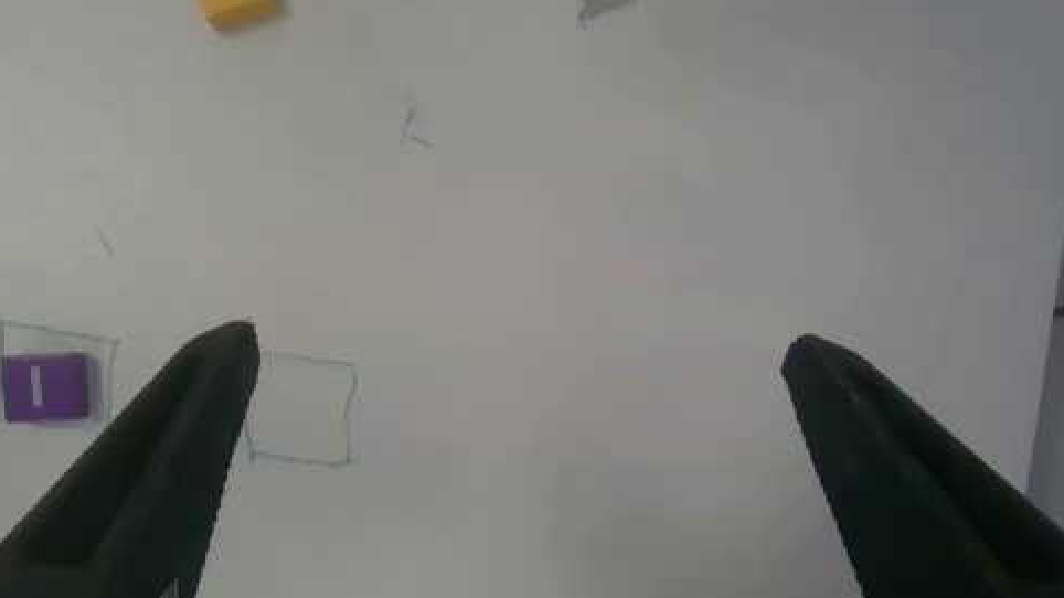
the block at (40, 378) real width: 3.5 cm
